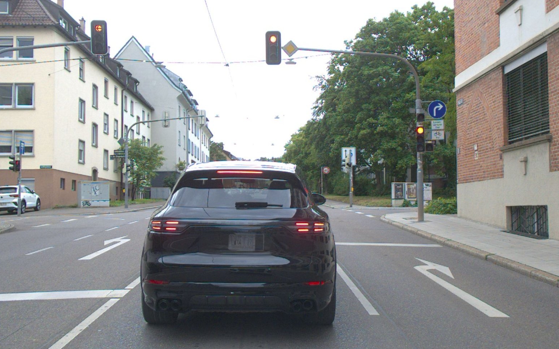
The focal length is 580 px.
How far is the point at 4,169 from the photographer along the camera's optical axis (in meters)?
36.8

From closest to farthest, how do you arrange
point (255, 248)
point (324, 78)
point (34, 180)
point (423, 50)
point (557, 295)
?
point (255, 248), point (557, 295), point (34, 180), point (423, 50), point (324, 78)

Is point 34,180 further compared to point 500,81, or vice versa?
point 34,180

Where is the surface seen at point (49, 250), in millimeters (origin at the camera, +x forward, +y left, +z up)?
(13168, 5208, -1634)

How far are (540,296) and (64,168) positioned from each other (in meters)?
35.7

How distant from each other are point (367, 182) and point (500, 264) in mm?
51149

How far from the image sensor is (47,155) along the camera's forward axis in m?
36.9

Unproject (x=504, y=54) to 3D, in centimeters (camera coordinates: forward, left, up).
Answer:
(1602, -622, 317)

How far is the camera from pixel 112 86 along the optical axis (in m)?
51.0

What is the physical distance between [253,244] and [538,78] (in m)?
11.7

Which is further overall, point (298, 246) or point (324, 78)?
point (324, 78)

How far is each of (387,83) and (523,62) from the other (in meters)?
30.6

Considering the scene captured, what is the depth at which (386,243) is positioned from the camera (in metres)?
14.0

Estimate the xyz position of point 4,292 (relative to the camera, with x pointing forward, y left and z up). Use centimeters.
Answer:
(800, 378, -155)

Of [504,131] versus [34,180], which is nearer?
[504,131]

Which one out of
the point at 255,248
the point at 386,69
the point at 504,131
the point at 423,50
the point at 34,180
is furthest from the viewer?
the point at 423,50

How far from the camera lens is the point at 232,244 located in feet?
17.4

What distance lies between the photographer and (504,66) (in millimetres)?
16126

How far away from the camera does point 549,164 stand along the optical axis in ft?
44.3

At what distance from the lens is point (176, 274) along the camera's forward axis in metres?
5.21

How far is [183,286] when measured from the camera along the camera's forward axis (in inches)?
206

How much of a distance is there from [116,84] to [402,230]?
40.5m

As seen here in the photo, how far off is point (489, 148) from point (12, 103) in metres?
33.9
